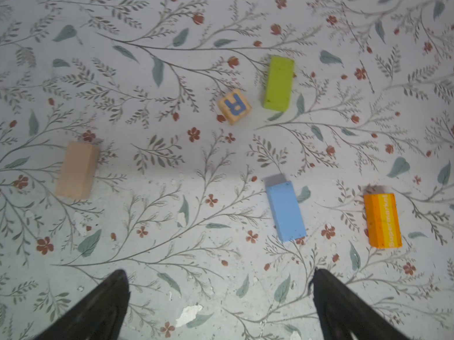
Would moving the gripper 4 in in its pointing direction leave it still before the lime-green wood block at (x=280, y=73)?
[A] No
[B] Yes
B
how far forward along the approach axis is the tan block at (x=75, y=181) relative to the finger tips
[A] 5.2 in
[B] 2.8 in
A
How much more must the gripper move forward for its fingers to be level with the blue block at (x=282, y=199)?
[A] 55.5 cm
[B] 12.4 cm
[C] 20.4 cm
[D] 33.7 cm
B
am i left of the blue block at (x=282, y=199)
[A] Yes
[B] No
A
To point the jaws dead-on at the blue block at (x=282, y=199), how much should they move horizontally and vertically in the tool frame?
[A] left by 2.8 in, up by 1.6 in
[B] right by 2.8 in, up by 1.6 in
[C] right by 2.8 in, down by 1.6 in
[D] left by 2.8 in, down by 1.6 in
C
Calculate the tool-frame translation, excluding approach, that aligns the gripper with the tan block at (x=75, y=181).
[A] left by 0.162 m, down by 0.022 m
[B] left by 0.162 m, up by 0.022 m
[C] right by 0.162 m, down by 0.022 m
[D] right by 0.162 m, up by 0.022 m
A
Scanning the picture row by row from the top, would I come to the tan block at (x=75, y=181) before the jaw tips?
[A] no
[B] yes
B
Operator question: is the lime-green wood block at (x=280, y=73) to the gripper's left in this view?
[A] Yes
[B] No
B
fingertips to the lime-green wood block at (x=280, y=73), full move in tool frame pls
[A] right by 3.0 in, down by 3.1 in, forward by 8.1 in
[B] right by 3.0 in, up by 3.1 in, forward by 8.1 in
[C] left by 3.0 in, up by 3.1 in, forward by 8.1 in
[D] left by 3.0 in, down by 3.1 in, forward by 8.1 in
B
